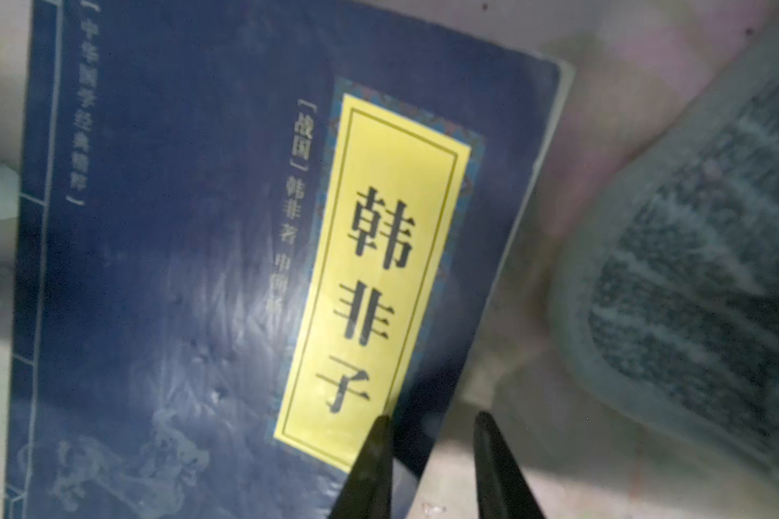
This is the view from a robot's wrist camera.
1. Give the lateral move that would center the gripper on the grey striped cloth at x=769, y=224. Round it. Reply in plain English.
It's 3 inches to the right.
2. how far is the grey striped cloth at x=769, y=224 off the gripper line vertically in the hand cam
Round it. Reply in plain English.
Looks like 2 inches up.
3. Please tell me the depth of the grey striped cloth at x=769, y=224 as seen from the camera. Round it. Reply in plain English.
Close to 3 inches.
